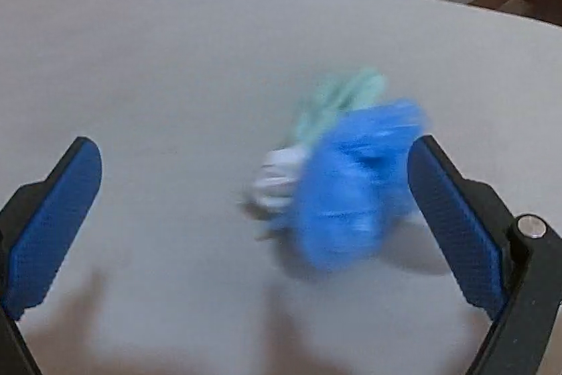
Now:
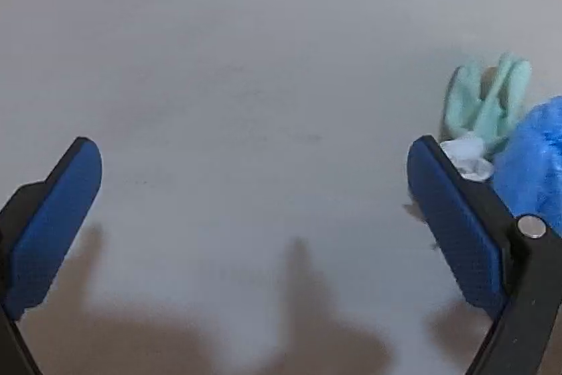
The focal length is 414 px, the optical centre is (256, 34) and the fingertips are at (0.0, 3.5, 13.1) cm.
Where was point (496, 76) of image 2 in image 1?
[342, 91]
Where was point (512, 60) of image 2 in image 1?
[365, 75]
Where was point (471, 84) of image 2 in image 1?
[318, 99]
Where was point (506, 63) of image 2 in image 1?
[356, 78]
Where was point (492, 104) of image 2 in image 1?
[334, 115]
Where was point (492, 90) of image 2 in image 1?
[335, 103]
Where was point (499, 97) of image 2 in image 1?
[343, 109]
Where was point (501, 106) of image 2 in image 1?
[340, 118]
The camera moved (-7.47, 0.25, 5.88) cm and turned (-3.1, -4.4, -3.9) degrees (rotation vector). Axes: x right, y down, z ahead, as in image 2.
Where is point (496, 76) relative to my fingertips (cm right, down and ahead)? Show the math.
In image 1: (342, 91)
Lens distortion: too large to triangulate
Estimated depth ≈ 24.3 cm
Right of the camera ≈ 16.1 cm
Down from the camera ≈ 2.8 cm
Offset = (right, down, depth) - fingertips = (16.1, 2.8, 24.3) - (0.0, 3.5, 13.1) = (16.1, -0.7, 11.2) cm
Between the fingers? no
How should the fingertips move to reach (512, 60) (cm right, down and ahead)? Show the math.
In image 1: (365, 75)
Lens distortion: too large to triangulate
Estimated depth ≈ 25.7 cm
Right of the camera ≈ 18.5 cm
Down from the camera ≈ 1.9 cm
Offset = (right, down, depth) - fingertips = (18.5, 1.9, 25.7) - (0.0, 3.5, 13.1) = (18.5, -1.6, 12.6) cm
Between the fingers? no
